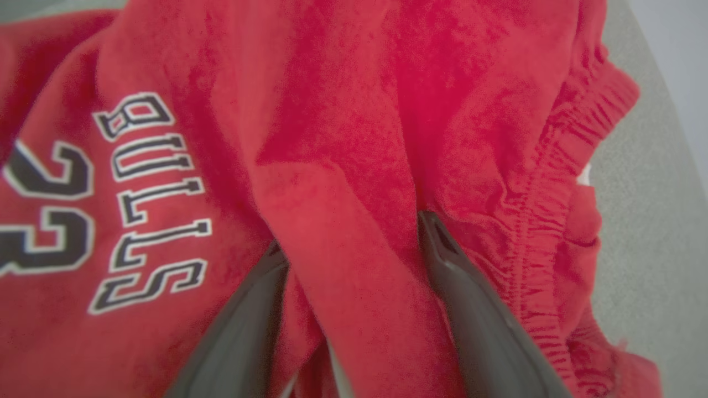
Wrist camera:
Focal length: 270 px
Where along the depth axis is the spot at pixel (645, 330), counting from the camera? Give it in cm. 10.8
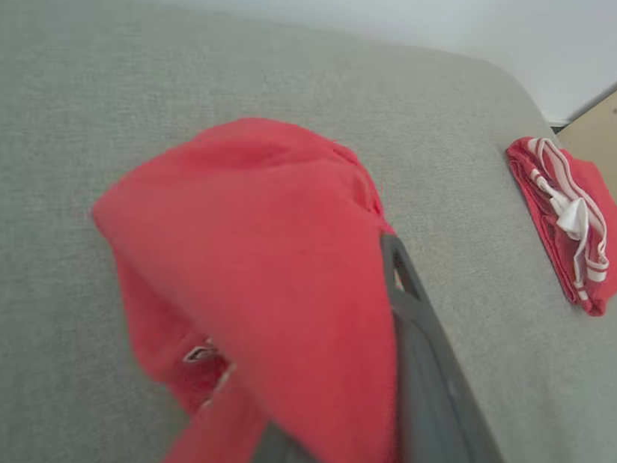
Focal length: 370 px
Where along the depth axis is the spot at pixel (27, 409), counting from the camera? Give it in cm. 14.8
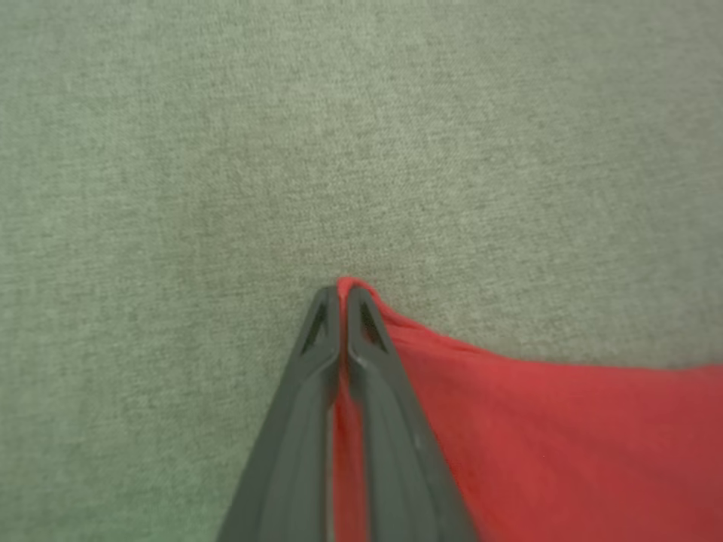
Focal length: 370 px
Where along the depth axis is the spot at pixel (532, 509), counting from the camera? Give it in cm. 9.2
